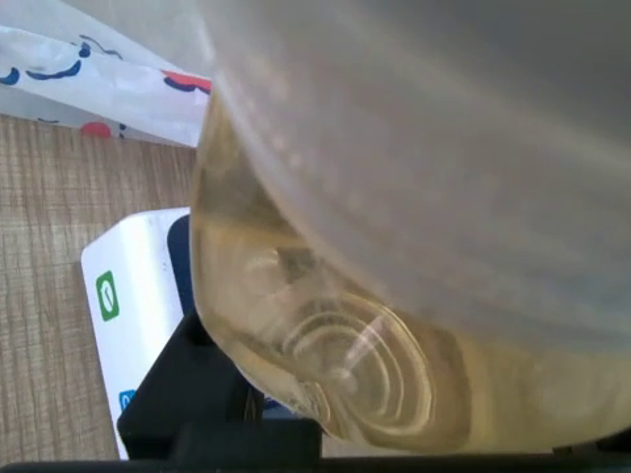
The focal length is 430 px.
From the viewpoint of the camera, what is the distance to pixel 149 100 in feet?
0.54

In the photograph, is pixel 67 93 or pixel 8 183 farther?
pixel 8 183

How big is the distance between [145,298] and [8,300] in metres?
0.06

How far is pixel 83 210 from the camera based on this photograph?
0.649ft

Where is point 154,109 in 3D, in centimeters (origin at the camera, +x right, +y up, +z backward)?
(-6.0, 4.8, -16.6)

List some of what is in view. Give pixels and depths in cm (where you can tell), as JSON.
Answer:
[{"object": "bottle", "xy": [458, 263]}, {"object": "scanner", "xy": [128, 302], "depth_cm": 15.8}]

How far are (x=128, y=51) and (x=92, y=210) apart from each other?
0.09 metres

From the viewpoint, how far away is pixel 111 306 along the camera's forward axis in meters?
0.17

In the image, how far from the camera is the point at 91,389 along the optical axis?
177mm

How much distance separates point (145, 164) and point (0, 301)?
0.09 metres

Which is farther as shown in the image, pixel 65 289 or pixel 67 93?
pixel 65 289

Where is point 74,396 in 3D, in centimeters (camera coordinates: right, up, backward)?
(-9.3, -6.2, -17.3)

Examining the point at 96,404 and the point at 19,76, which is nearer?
the point at 19,76

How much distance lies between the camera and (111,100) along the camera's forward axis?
157 mm

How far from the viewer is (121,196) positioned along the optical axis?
0.21 meters

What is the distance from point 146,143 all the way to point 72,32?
0.197 feet

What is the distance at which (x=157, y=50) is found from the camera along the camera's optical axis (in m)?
0.25

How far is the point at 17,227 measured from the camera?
18.1 cm
